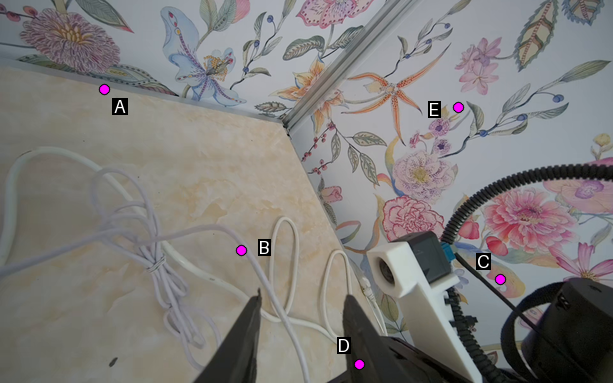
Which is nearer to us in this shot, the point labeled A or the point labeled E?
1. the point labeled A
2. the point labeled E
1. the point labeled A
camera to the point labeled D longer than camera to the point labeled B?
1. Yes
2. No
2. No
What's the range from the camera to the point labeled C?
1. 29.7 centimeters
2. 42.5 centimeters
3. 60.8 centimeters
2. 42.5 centimeters
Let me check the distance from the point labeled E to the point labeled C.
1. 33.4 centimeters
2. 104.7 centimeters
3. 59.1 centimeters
1. 33.4 centimeters
